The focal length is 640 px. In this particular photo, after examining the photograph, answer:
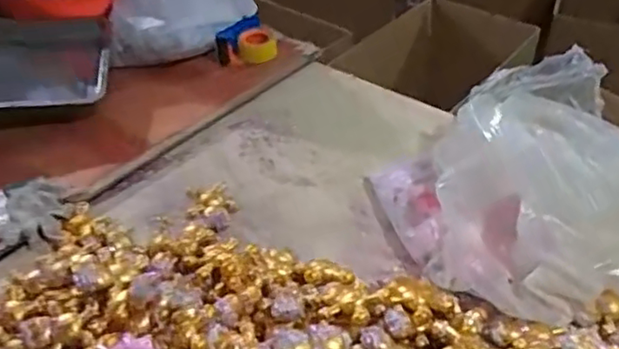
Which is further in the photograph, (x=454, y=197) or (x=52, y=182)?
(x=52, y=182)

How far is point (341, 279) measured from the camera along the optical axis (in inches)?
35.47

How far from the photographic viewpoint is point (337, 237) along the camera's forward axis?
1.071 meters

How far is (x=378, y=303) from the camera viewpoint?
85.6 centimetres

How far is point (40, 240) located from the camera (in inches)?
42.30

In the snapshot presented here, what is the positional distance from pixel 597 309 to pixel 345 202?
1.459ft

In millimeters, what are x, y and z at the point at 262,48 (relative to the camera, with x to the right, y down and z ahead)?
(-108, -294, 1517)

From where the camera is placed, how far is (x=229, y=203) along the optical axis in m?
1.108

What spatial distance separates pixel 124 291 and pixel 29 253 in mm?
286

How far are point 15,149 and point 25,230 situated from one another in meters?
0.318

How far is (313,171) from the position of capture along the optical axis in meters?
1.193

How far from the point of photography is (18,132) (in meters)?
1.335

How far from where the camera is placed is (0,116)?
1293mm

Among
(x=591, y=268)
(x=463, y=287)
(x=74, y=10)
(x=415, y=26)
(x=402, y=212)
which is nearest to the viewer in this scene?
(x=591, y=268)

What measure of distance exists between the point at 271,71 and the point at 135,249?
633mm

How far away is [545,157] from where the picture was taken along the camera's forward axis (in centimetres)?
88.0

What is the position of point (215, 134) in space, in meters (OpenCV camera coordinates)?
(-0.192, -0.081, 1.320)

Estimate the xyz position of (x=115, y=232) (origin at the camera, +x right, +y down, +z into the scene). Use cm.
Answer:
(-30.8, 9.4, 102.1)

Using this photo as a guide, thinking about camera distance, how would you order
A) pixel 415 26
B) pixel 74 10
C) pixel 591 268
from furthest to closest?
pixel 415 26, pixel 74 10, pixel 591 268

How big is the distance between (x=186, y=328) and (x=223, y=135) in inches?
22.86

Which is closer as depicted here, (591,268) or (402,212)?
(591,268)

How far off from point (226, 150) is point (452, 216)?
1.622ft

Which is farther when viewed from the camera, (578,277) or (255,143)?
(255,143)
